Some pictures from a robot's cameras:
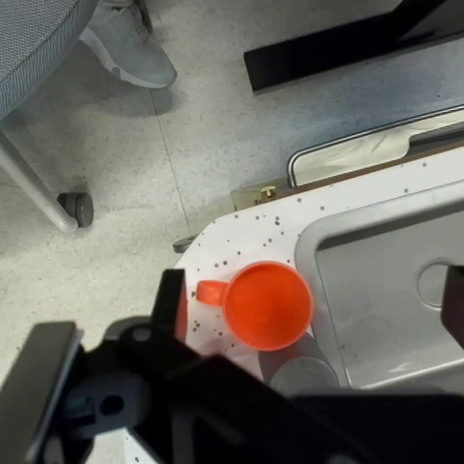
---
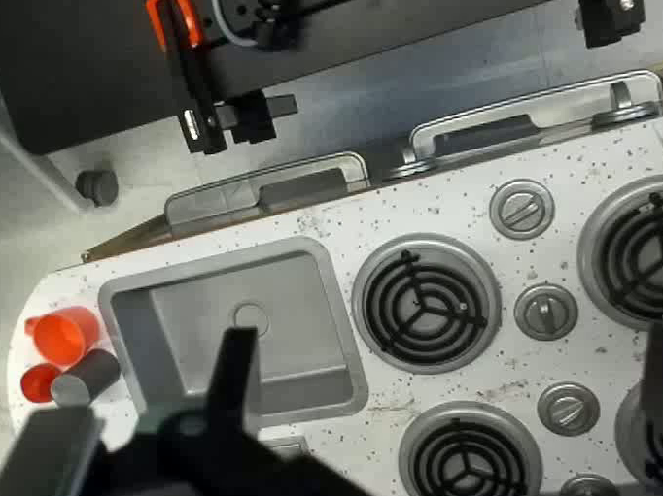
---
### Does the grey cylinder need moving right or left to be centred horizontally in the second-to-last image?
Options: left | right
left

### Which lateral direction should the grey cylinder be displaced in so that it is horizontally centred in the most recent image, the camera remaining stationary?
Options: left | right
right

